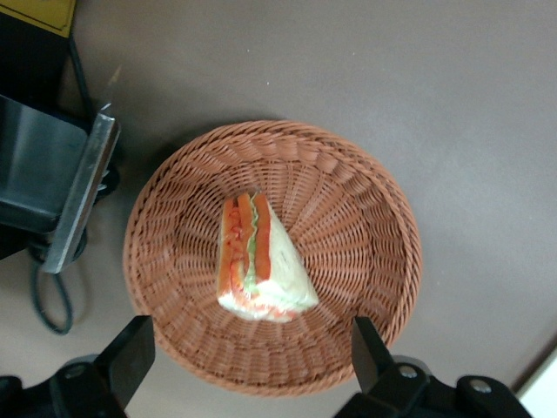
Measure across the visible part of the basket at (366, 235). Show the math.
Physical size ≈ 28.3 cm
Opposite edges: (192, 141), (352, 371)
Size in the image = sqrt((352 - 192)^2 + (371 - 141)^2) = 280 px
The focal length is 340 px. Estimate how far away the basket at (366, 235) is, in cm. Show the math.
Distance from the camera = focal length * physical size / size in the image = 340 * 28.3 / 280 = 34.4 cm
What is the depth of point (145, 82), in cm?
33.8
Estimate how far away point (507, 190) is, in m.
0.360
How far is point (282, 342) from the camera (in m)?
0.396
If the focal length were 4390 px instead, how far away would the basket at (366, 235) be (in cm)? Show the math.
Distance from the camera = focal length * physical size / size in the image = 4390 * 28.3 / 280 = 443.7 cm
